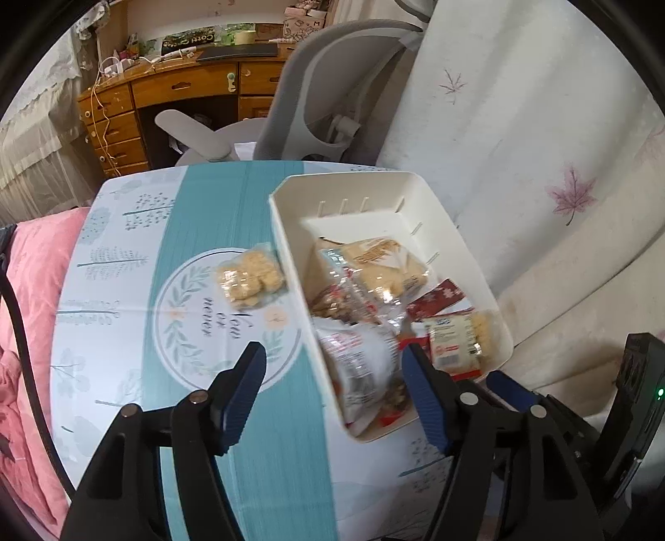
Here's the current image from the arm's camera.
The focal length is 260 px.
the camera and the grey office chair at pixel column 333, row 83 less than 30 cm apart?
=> no
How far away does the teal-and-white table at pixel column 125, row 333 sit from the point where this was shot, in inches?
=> Its depth is about 10.3 in.
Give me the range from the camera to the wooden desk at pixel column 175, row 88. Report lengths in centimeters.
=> 66.9 cm.
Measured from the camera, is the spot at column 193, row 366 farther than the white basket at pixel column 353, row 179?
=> no
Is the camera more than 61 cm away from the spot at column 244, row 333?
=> no
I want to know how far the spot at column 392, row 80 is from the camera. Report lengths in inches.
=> The spot at column 392, row 80 sits about 21.0 in away.
